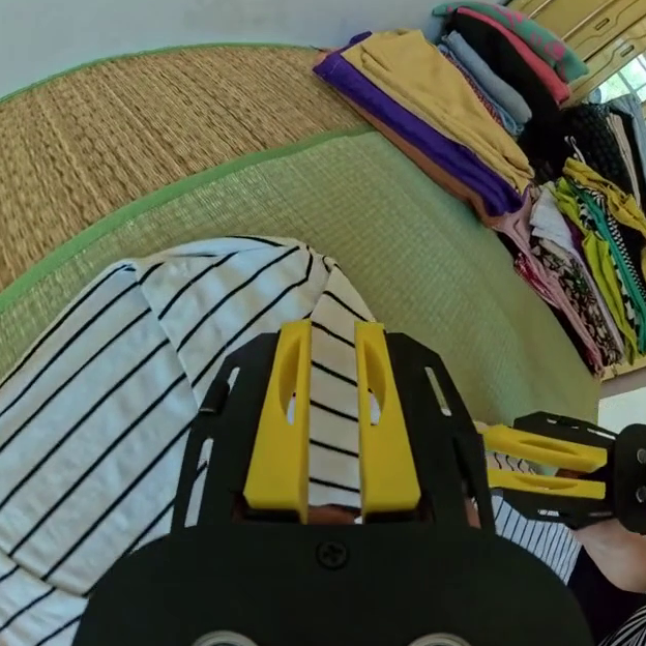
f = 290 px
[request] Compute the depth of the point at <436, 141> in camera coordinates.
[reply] Roughly 19.8 inches.
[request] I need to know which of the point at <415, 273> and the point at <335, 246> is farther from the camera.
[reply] The point at <415, 273>.
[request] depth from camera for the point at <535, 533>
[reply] Roughly 14.4 inches.
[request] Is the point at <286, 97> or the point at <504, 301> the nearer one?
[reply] The point at <286, 97>.
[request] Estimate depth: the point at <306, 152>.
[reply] Roughly 16.5 inches.
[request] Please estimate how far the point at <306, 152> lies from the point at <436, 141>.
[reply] Roughly 11.3 inches.
